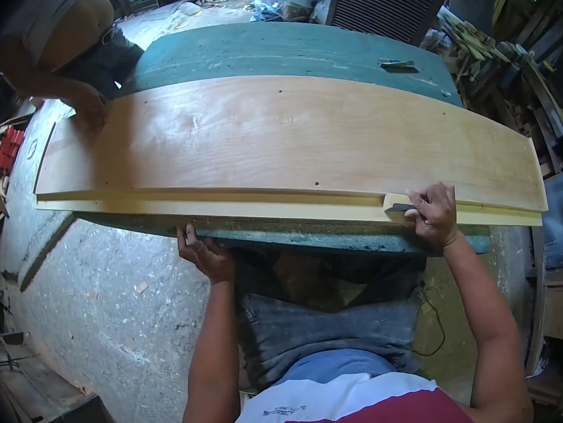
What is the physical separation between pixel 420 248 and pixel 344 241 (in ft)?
0.596

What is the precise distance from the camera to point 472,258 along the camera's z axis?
317 mm

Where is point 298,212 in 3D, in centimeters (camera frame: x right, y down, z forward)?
(3.2, 0.2, 44.9)

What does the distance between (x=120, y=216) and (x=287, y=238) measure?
0.403 m

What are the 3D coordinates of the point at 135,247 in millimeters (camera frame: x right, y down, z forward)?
(-840, 194, 1115)

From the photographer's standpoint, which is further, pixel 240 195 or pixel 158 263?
pixel 158 263

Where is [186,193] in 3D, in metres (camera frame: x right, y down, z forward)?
(-0.196, -0.038, 0.446)

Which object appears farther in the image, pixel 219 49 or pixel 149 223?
pixel 219 49

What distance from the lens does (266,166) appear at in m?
0.447

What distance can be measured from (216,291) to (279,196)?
0.245 meters

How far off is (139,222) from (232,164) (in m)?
0.261

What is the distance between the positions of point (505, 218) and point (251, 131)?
0.735m

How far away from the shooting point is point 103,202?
0.448 metres

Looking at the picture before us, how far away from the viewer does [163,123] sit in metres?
0.475

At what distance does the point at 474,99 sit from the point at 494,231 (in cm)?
114.7

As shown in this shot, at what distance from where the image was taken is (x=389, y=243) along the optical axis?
45.1 cm

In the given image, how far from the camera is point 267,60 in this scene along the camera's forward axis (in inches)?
23.11

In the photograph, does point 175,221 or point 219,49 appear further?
point 219,49

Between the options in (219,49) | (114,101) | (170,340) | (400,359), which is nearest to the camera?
(400,359)

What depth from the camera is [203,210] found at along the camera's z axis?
451 mm

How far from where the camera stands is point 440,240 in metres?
0.373

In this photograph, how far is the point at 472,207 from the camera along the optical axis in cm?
43.9

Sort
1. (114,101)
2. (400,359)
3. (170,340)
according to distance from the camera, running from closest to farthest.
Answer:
1. (400,359)
2. (114,101)
3. (170,340)
